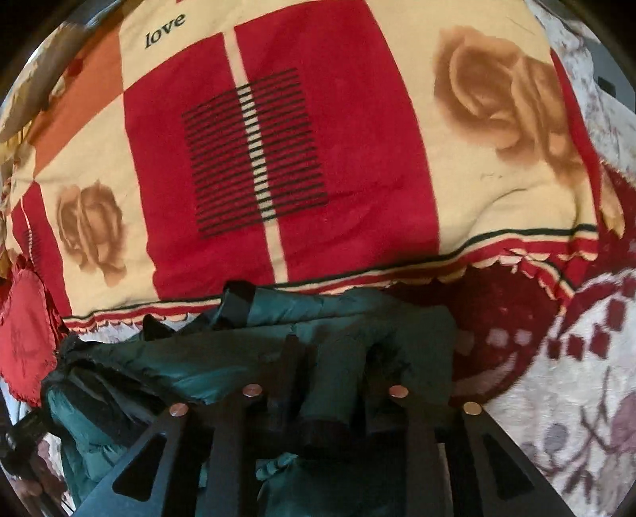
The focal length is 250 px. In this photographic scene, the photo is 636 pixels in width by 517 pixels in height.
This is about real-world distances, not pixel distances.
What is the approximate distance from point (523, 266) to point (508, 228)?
3.7 cm

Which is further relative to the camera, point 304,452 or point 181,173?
point 181,173

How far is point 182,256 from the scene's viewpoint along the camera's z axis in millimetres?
213

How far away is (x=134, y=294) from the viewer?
23.3 cm

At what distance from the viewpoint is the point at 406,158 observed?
16.7 centimetres

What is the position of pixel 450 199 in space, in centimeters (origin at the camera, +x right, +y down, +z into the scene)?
(10.4, -6.6, 16.8)

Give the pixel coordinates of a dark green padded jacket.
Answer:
[207, 358]

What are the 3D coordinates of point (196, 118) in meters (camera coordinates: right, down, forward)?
(-0.114, -0.152, 0.168)

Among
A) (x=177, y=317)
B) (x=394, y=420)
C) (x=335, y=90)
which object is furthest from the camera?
(x=177, y=317)

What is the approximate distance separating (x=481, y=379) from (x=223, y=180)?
26.8 centimetres

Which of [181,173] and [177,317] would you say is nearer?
[181,173]

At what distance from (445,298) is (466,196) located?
8.9 cm

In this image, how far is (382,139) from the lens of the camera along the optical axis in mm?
165

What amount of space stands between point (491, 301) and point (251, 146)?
0.811ft

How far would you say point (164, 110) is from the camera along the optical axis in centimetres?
16.0

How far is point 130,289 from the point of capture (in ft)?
0.76

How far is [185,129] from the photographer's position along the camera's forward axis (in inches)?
6.77

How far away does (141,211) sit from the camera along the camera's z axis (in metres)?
0.20
